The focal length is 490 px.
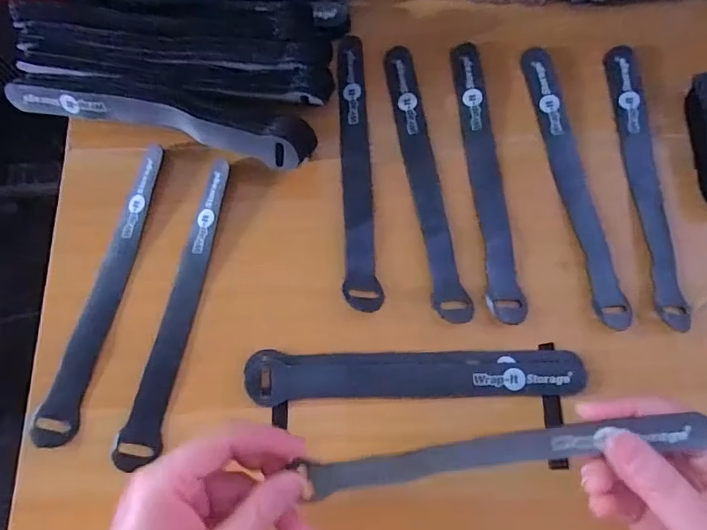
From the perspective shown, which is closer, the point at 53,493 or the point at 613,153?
the point at 53,493

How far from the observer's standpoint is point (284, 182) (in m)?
0.34

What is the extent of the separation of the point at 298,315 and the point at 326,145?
12.2 cm

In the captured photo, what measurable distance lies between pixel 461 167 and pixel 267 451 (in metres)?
0.22

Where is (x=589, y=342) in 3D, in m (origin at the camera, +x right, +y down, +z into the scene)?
(0.146, 0.048, 0.310)

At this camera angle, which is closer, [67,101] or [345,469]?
[345,469]

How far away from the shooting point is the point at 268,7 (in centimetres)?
34.2

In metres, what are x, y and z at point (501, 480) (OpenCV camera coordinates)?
(0.088, 0.129, 0.298)

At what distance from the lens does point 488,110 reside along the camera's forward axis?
0.35 meters

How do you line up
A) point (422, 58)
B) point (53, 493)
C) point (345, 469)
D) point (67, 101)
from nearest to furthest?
point (345, 469), point (53, 493), point (67, 101), point (422, 58)

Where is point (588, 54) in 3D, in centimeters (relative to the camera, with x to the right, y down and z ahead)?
(17.5, -15.7, 37.1)

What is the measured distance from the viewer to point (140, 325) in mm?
316

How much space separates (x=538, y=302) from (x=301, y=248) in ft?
0.51

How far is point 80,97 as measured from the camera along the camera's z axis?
32.4 cm

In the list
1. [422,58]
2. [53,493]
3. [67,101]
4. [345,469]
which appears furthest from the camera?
[422,58]

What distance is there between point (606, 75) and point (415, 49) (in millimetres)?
141

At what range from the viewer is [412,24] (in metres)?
0.38

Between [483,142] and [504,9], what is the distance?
11.8 centimetres

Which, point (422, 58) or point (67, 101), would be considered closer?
point (67, 101)

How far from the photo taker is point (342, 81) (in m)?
0.36

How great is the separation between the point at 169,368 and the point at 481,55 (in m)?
0.31

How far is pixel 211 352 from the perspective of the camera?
12.28 inches

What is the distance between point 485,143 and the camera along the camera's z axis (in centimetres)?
34.9
